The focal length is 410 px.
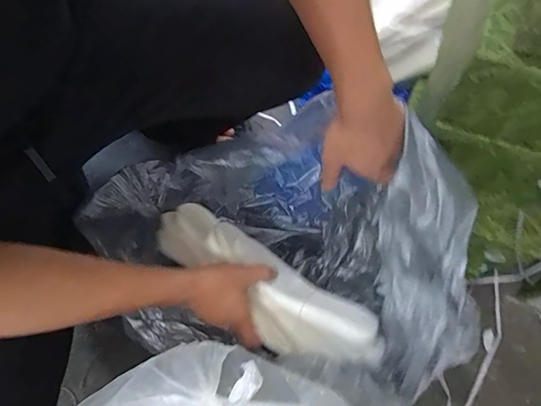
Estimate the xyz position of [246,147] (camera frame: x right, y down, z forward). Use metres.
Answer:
(-0.033, -0.074, 0.545)

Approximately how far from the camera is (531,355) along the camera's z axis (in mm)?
698

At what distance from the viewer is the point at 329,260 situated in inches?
25.76

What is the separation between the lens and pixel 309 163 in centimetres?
74.1

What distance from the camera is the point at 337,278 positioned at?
2.142ft

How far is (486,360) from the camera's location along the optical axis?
2.313 feet

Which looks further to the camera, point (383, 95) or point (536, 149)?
point (536, 149)

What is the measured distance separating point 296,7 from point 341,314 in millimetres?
368

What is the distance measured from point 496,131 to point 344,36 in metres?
0.216

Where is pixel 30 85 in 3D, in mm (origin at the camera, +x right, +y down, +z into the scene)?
(-260, -127, 440)

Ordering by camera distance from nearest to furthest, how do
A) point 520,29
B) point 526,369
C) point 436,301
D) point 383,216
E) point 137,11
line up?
point 520,29 → point 436,301 → point 383,216 → point 137,11 → point 526,369

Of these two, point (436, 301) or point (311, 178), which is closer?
point (436, 301)

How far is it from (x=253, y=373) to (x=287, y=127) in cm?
37.4

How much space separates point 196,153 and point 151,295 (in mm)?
207

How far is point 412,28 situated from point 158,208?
54.1cm

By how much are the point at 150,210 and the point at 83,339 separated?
296mm

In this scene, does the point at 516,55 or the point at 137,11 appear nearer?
the point at 516,55

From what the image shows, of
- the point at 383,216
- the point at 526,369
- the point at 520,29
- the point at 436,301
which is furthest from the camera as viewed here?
the point at 526,369

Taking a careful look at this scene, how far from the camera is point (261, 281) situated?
53.1 cm

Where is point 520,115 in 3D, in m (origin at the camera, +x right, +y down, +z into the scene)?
(0.258, -0.090, 0.420)

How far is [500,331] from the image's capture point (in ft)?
2.315

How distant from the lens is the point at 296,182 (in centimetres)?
75.2

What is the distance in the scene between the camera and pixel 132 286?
435mm
